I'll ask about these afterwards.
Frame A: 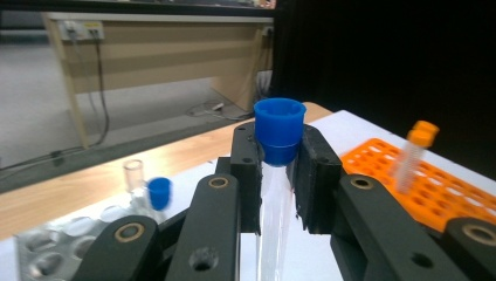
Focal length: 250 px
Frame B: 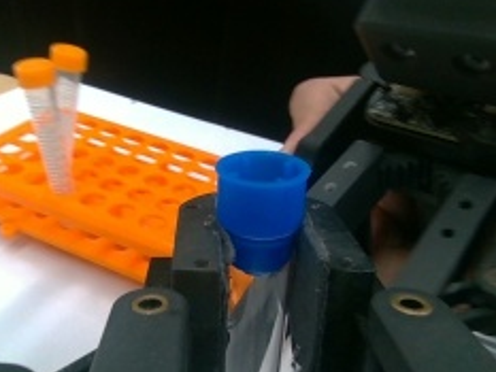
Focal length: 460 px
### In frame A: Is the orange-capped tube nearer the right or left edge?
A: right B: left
A

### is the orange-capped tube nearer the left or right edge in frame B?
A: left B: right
A

